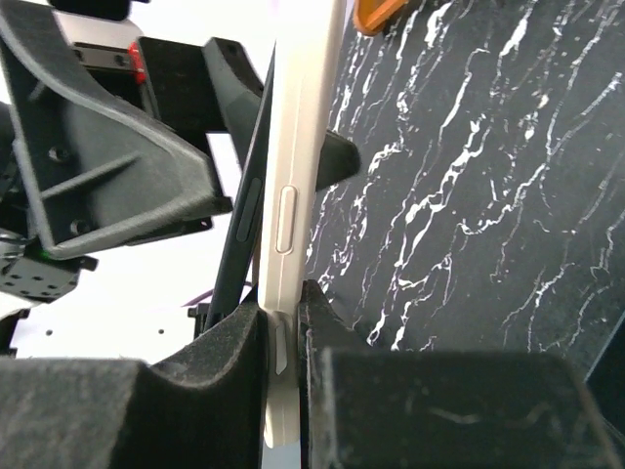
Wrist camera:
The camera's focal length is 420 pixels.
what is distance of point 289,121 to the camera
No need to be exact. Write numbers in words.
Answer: nine centimetres
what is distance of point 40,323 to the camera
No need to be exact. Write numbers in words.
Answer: forty-six centimetres
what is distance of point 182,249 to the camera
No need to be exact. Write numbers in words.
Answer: seventy-five centimetres
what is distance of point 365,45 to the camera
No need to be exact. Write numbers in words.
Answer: fifty-six centimetres
